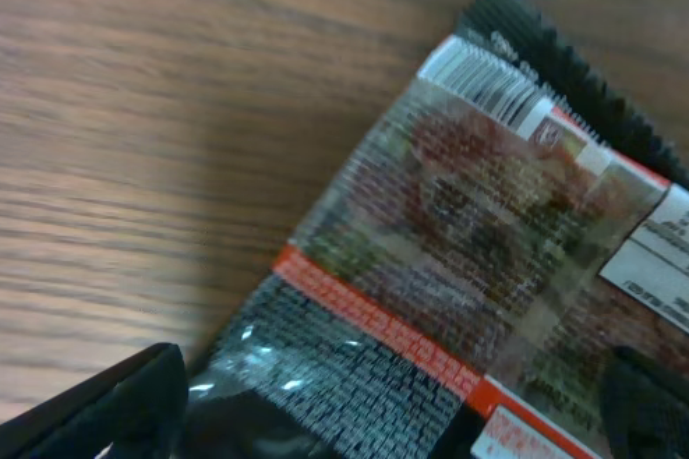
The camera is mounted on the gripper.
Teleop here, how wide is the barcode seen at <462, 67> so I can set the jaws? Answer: roughly 0.5 inches
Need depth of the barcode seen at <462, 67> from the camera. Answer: roughly 4.1 inches
